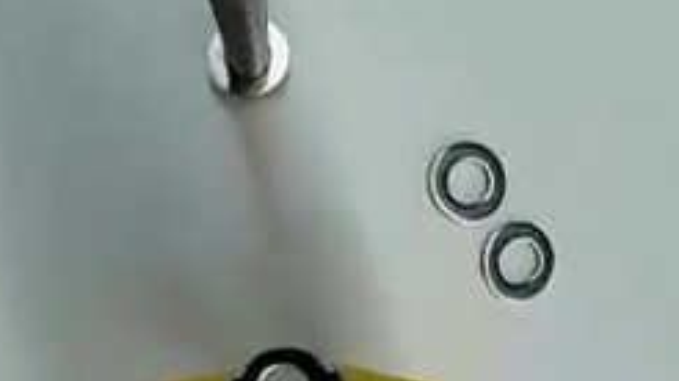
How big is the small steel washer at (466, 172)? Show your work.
Real size ≈ 1.9 cm
Edges: (466, 142), (466, 222)
Size in pixels = 222 - 142 = 80 px
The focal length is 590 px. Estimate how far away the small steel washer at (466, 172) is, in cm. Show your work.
Distance = focal length · real size / size in pixels = 590 · 1.9 / 80 = 14.0 cm
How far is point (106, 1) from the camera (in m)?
0.14
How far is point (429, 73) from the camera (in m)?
0.14
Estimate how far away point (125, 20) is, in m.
0.14
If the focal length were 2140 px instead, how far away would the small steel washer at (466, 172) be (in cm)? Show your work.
Distance = focal length · real size / size in pixels = 2140 · 1.9 / 80 = 50.8 cm
